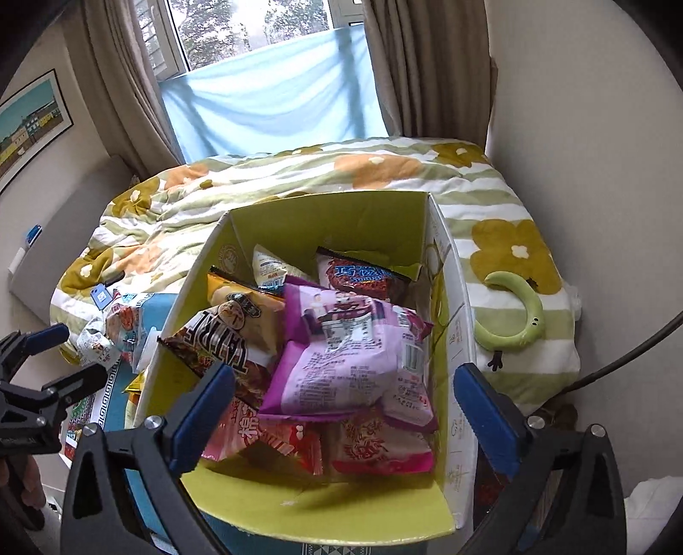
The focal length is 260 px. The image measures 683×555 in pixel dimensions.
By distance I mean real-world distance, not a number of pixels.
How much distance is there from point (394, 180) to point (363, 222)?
0.556 m

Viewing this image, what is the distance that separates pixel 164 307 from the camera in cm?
38.6

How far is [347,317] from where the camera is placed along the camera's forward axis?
0.181 m

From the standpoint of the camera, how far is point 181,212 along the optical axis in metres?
0.897

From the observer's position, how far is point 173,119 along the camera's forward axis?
3.474 ft

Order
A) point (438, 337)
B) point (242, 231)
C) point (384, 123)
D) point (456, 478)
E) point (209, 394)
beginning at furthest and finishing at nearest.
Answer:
1. point (384, 123)
2. point (242, 231)
3. point (438, 337)
4. point (456, 478)
5. point (209, 394)

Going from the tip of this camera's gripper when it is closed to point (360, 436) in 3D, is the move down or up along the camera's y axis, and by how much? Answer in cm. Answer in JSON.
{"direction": "down", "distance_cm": 7.3}

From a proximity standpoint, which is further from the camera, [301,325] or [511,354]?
[511,354]

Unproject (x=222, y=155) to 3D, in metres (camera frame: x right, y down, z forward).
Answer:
(-0.704, -0.800, 1.278)

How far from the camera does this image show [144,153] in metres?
1.042

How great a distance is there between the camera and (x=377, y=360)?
15.1 centimetres

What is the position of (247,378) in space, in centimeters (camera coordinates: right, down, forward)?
(-6.9, 6.4, 17.7)

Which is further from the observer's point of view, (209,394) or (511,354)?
(511,354)

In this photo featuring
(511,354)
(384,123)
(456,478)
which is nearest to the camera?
(456,478)

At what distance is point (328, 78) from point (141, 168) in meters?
1.202

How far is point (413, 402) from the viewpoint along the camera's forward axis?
157 mm

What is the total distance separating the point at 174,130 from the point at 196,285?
1568 mm

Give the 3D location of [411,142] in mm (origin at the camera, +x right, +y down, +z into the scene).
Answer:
(291, -628, 958)

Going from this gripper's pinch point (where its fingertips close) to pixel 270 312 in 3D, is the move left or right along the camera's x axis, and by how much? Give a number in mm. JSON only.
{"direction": "left", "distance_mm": 56}

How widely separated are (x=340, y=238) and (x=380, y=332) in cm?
16.8

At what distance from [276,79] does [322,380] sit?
1428 mm

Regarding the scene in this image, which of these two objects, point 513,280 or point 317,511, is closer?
point 317,511

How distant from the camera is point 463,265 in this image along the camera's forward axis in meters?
0.532

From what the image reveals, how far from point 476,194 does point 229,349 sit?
76.4cm

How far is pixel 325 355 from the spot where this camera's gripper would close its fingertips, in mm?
35

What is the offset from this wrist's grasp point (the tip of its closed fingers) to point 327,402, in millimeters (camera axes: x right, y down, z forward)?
(-10, 27, 12)

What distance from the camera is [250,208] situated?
0.284 metres
